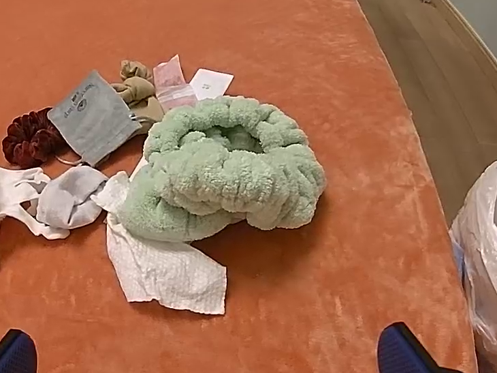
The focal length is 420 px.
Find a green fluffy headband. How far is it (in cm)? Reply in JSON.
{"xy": [237, 166], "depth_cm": 28.4}
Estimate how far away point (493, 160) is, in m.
1.060
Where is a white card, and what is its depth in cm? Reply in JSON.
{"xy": [211, 80], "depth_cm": 47.1}
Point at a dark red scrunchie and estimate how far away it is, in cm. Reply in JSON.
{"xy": [26, 140], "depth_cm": 44.6}
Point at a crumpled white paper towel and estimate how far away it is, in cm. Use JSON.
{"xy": [172, 271], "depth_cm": 32.1}
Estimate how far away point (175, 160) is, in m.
0.301
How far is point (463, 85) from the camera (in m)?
1.288
